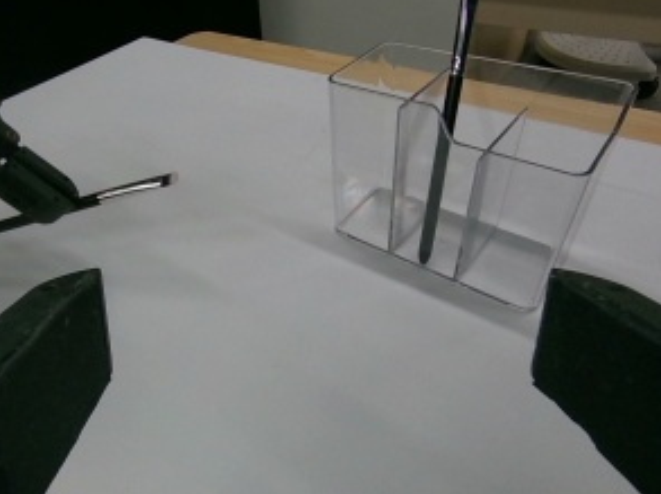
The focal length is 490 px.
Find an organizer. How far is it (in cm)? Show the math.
Location: (542, 116)
Opposite edges: (330, 95), (584, 200)
Size in the image = √((584 − 330)² + (200 − 95)²) = 275 px
Physical size ≈ 12.6 cm
Depth = focal length × physical size / size in the image = 490 × 12.6 / 275 = 22.5 cm
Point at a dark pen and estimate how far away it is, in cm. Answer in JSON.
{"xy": [445, 147], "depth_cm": 22.6}
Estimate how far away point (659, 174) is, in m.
0.324
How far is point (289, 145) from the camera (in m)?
0.403
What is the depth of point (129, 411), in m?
0.236
